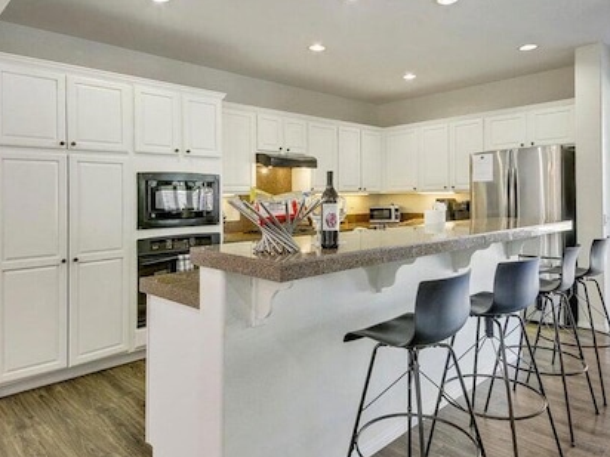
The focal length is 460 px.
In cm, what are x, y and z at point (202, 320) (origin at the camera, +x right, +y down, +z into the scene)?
(-41, 36, 188)

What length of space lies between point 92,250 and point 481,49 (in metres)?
3.82

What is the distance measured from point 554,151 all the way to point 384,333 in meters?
3.45

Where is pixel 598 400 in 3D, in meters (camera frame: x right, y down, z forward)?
(1.86, 1.08, 2.89)

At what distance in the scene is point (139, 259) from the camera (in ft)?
12.2

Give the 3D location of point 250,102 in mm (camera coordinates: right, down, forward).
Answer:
(-626, -1479, 5252)

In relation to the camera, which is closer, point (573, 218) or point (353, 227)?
point (573, 218)

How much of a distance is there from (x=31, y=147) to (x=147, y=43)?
4.88ft

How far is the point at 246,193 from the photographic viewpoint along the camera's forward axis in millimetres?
4794

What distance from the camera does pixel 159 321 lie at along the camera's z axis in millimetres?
2203

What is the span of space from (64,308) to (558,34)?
455cm

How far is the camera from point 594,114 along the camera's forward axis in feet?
13.5

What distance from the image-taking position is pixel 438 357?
2834 mm

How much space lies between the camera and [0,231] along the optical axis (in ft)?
10.2

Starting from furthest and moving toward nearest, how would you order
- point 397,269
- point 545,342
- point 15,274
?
point 545,342
point 15,274
point 397,269

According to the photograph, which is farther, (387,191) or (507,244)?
(387,191)

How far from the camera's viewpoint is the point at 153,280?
2246 millimetres

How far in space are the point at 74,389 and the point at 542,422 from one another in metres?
3.04

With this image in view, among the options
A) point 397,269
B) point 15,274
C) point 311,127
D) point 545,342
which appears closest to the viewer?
point 397,269

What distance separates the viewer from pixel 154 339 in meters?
2.25

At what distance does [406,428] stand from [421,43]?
10.3 feet

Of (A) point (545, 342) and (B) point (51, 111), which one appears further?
(A) point (545, 342)

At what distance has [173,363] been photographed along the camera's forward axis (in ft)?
6.88
